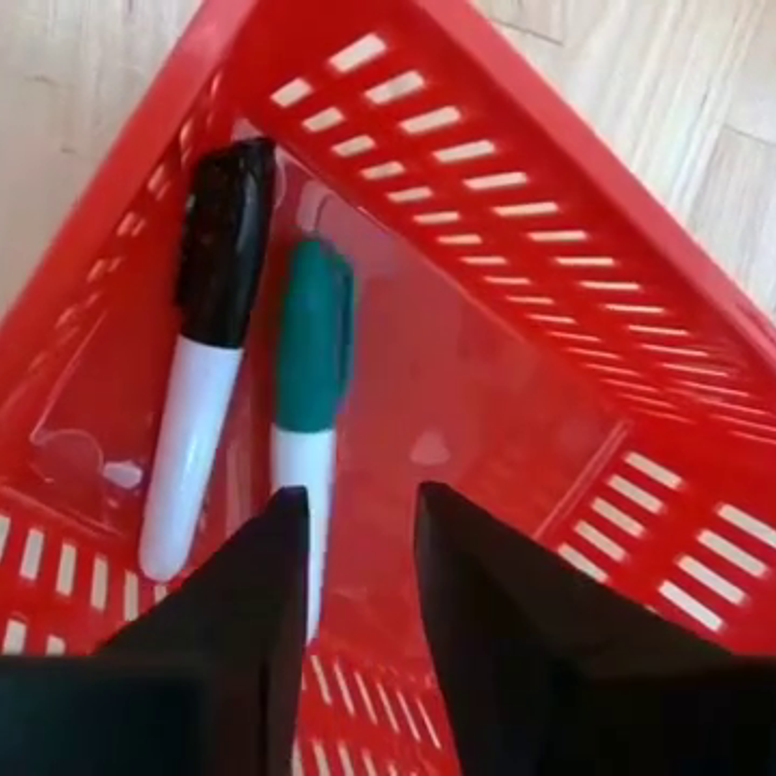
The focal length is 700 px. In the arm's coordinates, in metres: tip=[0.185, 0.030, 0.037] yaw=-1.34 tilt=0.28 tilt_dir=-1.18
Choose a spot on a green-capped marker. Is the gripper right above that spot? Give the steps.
Green-capped marker: at (305, 410)
Spot straight below the gripper: (295, 432)
Gap right in the image: about 0.002 m
Gap up in the image: about 0.005 m
Image right, in the arm's axes = (cos(yaw), sin(yaw)) = (cos(-1.34), sin(-1.34)) = (0.229, -0.973)
Image up, in the arm's axes = (-sin(yaw), cos(yaw)) = (0.973, 0.229)
Move = gap right * image right + gap up * image up = 0.002 * (0.229, -0.973) + 0.005 * (0.973, 0.229) = (0.005, -0.001) m
Goal = tip + move = (0.185, 0.030) + (0.005, -0.001) = (0.190, 0.029) m
Distance to move = sqrt(0.005^2 + (-0.001)^2) = 0.005 m
Lined up (within 0.02 m)? 0.005 < 0.02, so yes
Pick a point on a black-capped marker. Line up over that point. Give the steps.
Black-capped marker: at (203, 356)
Spot straight below the gripper: (295, 432)
Gap right in the image: about -0.018 m
Gap up in the image: about 0.018 m
Image right, in the arm's axes = (cos(yaw), sin(yaw)) = (cos(-1.34), sin(-1.34)) = (0.229, -0.973)
Image up, in the arm's axes = (-sin(yaw), cos(yaw)) = (0.973, 0.229)
Move = gap right * image right + gap up * image up = -0.018 * (0.229, -0.973) + 0.018 * (0.973, 0.229) = (0.013, 0.022) m
Goal = tip + move = (0.185, 0.030) + (0.013, 0.022) = (0.198, 0.052) m
Distance to move = sqrt(0.013^2 + 0.022^2) = 0.026 m
Lined up before the move (within 0.02 m)? 0.026 >= 0.02, so no
